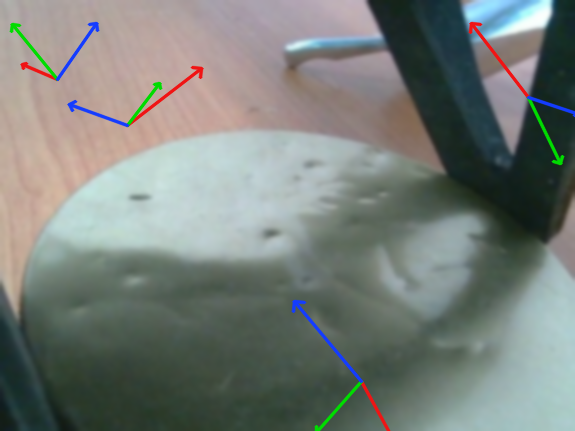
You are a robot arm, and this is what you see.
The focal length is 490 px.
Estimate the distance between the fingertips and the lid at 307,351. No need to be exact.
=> 0.04m.
